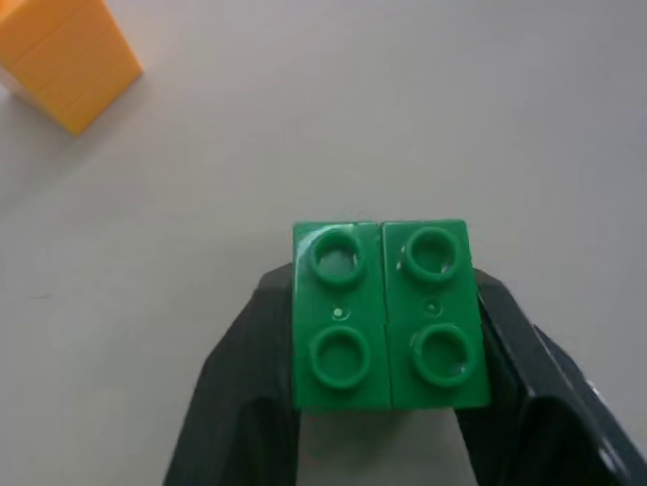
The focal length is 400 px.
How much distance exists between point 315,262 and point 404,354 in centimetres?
2.3

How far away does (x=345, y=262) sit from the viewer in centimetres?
7.6

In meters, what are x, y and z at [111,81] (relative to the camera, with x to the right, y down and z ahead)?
(-0.073, -0.056, 0.136)

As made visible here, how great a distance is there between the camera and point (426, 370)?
6.5cm

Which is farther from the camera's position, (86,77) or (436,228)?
(86,77)

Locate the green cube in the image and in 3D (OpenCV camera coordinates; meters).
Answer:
(386, 316), at (0.011, 0.013, 0.071)

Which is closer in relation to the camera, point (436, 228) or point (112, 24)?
point (436, 228)

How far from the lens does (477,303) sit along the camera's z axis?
0.08 meters

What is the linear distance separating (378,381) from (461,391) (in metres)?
0.01

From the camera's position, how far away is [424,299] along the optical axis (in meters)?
0.07

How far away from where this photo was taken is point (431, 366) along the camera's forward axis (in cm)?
6.8

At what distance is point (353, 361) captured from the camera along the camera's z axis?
0.225 ft

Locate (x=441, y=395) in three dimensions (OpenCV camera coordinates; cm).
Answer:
(2.0, 2.5, 6.7)

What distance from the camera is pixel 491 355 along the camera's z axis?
67 mm

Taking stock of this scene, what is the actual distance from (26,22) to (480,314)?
0.14 metres

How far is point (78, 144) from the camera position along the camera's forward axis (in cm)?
13.9
